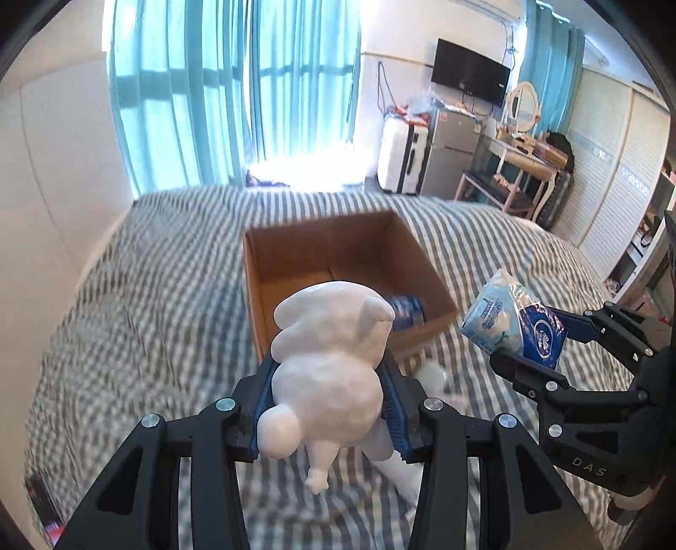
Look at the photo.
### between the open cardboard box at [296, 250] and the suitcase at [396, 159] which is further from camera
suitcase

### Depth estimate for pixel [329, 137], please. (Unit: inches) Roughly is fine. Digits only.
81

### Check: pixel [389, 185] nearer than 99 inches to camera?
Yes

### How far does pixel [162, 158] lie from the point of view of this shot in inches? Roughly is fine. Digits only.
34

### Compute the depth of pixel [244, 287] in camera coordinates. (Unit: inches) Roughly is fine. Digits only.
15

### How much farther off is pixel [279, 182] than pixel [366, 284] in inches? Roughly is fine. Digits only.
59

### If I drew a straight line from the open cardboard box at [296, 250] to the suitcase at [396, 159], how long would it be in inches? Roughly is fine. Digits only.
68

